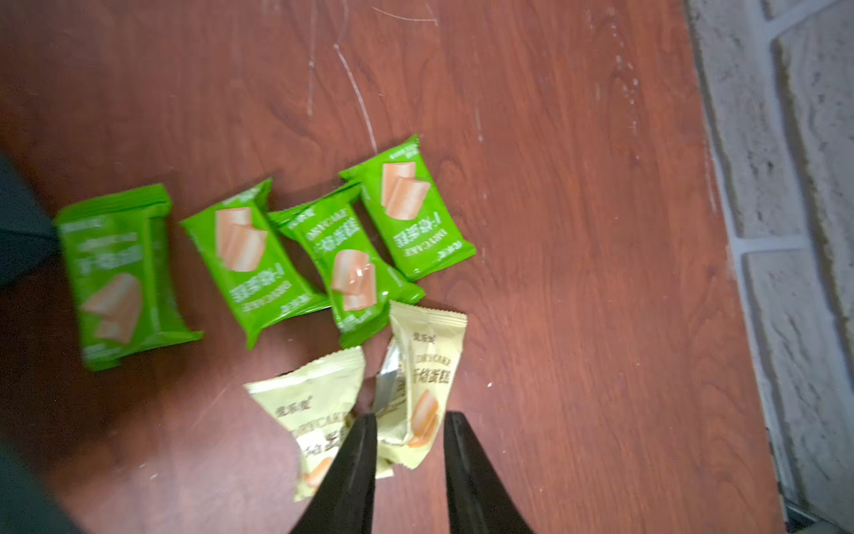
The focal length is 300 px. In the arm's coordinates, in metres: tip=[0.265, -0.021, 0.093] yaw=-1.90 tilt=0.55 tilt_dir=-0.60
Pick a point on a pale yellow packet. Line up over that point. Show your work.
Pale yellow packet: pixel (428, 330)
Spot straight below the gripper: (395, 367)
Gap right in the picture ≈ 0.016 m
Gap up in the picture ≈ 0.020 m
Picture right, in the arm's axes = (cos(yaw), sin(yaw)) = (cos(-1.90), sin(-1.90)) = (-0.323, -0.946)
Picture up, in the arm's axes = (-sin(yaw), cos(yaw)) = (0.946, -0.323)
Move = gap right × picture right + gap up × picture up = 0.016 × (-0.323, -0.946) + 0.020 × (0.946, -0.323) = (0.014, -0.022) m
Target = tip + move = (0.265, -0.021) + (0.014, -0.022) = (0.279, -0.043) m
Distance to move = √(0.014² + (-0.022)²) = 0.026 m
Lined up already (within 0.02 m)? 0.026 ≥ 0.02, so no
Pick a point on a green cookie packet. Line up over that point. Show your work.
Green cookie packet: pixel (114, 227)
Spot straight below the gripper: (395, 367)
Gap right in the picture ≈ -0.140 m
Gap up in the picture ≈ 0.069 m
Picture right, in the arm's axes = (cos(yaw), sin(yaw)) = (cos(-1.90), sin(-1.90)) = (-0.323, -0.946)
Picture up, in the arm's axes = (-sin(yaw), cos(yaw)) = (0.946, -0.323)
Move = gap right × picture right + gap up × picture up = -0.140 × (-0.323, -0.946) + 0.069 × (0.946, -0.323) = (0.110, 0.110) m
Target = tip + move = (0.265, -0.021) + (0.110, 0.110) = (0.375, 0.089) m
Distance to move = √(0.110² + 0.110²) = 0.156 m
Lined up already (within 0.02 m)? 0.156 ≥ 0.02, so no
